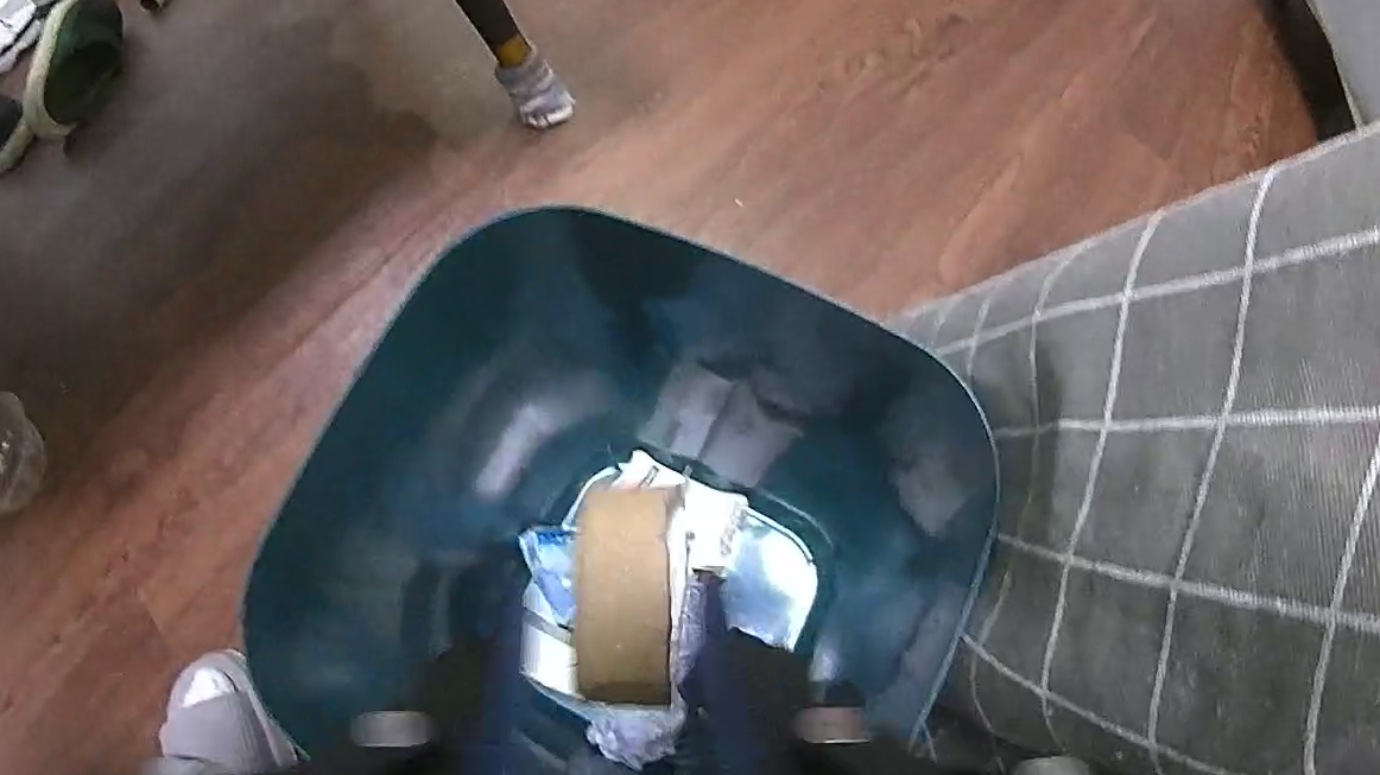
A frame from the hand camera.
Prompt: Give me the depth of the brown cardboard roll.
Response: 10.9 cm.

Prompt: would the brown cardboard roll be more than 3.2 cm across
True or false?
Response: False.

